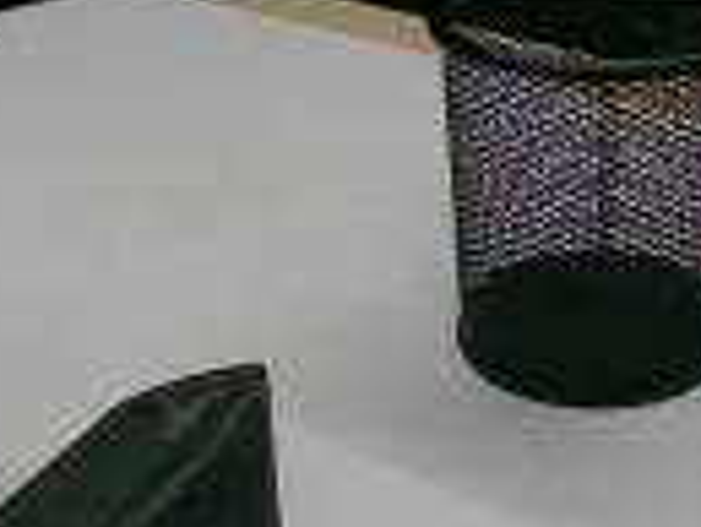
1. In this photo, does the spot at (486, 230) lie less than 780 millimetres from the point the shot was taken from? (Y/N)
Y
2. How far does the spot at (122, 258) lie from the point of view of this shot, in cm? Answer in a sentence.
The distance between the lens and the spot at (122, 258) is 42.0 centimetres.
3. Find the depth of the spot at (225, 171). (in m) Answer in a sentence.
Measured from the camera, the spot at (225, 171) is 0.478 metres away.
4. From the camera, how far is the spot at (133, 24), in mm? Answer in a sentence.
The camera sees the spot at (133, 24) at a depth of 648 millimetres.
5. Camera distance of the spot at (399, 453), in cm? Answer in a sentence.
In camera coordinates, the spot at (399, 453) has a depth of 31.0 centimetres.
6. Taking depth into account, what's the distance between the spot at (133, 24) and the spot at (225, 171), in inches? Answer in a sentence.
Going straight from the spot at (133, 24) to the spot at (225, 171) covers 7.8 inches.
